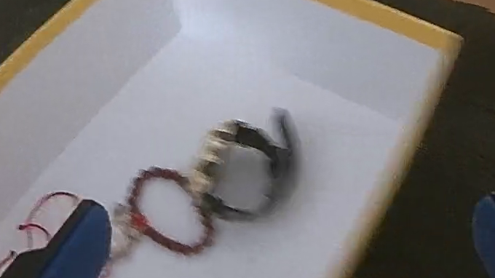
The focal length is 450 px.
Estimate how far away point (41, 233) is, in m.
0.279
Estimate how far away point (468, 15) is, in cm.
42.9
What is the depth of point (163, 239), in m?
0.280
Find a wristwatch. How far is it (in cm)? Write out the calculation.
Pixel: (205, 177)
Edge pixels: (188, 182), (296, 157)
Span in pixels = √((296 − 188)² + (182 − 157)²) = 111 px
Physical span ≈ 7.4 cm
Depth = focal length × physical span / span in pixels = 450 × 7.4 / 111 = 30.0 cm
